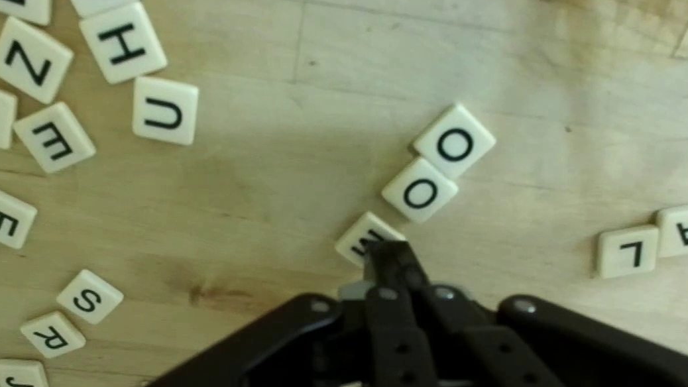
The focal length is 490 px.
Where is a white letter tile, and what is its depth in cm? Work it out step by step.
Location: (356, 237)
Opposite edges: (350, 261), (387, 224)
Span in pixels = sqrt((387 - 350)^2 + (261 - 224)^2) = 52 px
True span ≈ 2.0 cm
Distance = focal length * true span / span in pixels = 490 * 2.0 / 52 = 18.8 cm
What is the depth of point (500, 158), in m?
0.160
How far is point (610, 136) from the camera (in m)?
0.156
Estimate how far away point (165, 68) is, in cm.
14.6
